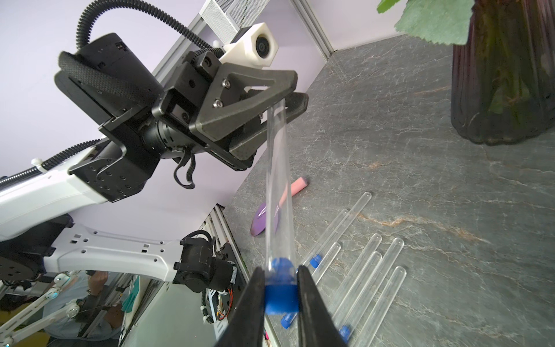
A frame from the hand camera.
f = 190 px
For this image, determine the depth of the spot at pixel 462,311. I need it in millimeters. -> 214
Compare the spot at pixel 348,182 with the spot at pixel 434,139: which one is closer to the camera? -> spot at pixel 434,139
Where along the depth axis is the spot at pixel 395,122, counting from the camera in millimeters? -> 396
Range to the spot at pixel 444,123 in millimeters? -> 330
